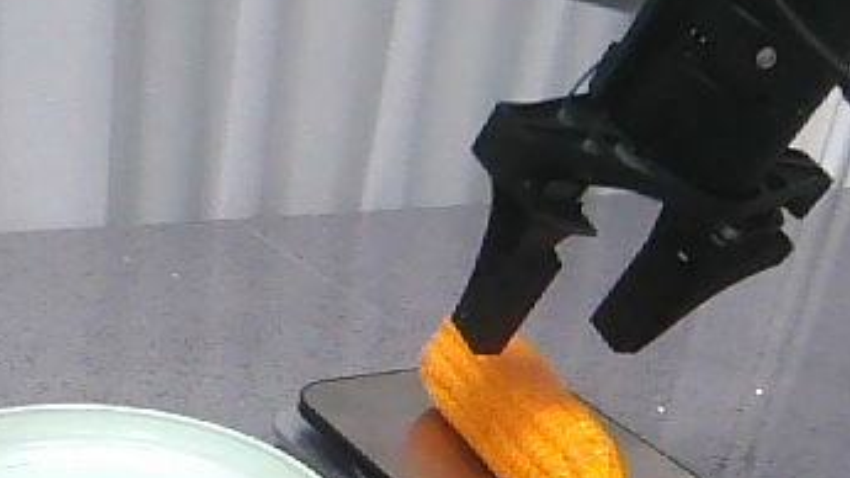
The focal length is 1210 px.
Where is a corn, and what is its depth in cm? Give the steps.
Position in the image: (508, 405)
Edges: (483, 459), (564, 384)
Span in the image = sqrt((564 - 483)^2 + (459 - 384)^2) = 110 px
Physical span ≈ 4.5 cm
Depth = focal length * physical span / span in the image = 1210 * 4.5 / 110 = 49.5 cm
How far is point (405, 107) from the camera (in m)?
0.889
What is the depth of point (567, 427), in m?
0.460
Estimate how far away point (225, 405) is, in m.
0.594
